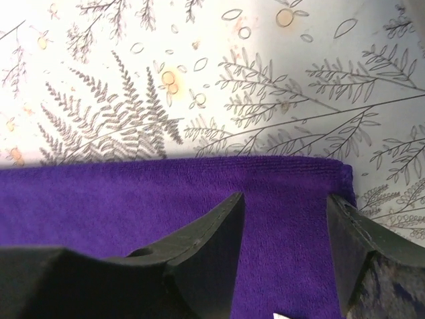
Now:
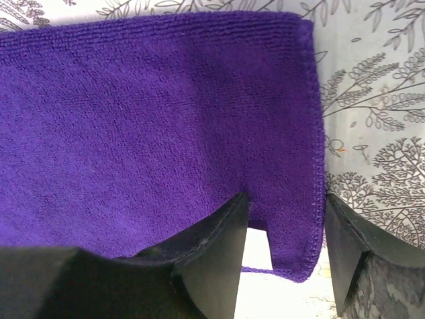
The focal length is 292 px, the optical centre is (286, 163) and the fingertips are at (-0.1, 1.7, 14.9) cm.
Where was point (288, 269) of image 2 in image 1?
out of view
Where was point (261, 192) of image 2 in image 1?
[308, 289]
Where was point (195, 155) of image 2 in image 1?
[257, 251]
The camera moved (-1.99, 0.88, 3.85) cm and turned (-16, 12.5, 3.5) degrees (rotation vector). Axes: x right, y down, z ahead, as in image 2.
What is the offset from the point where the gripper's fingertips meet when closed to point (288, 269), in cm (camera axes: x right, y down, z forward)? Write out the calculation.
Same point in image 1: out of view, so can't triangulate
Estimated depth: about 17.4 cm
Right of the camera = (x - centre x) * depth / focal length = (288 - 286) * 17.4 / 292 = 0.1 cm
Down from the camera = (y - centre y) * depth / focal length = (269 - 163) * 17.4 / 292 = 6.3 cm
Offset = (right, down, depth) - fingertips = (0.1, 6.3, 17.4) - (-0.1, 1.7, 14.9) = (0.2, 4.6, 2.5) cm
Between the fingers? no
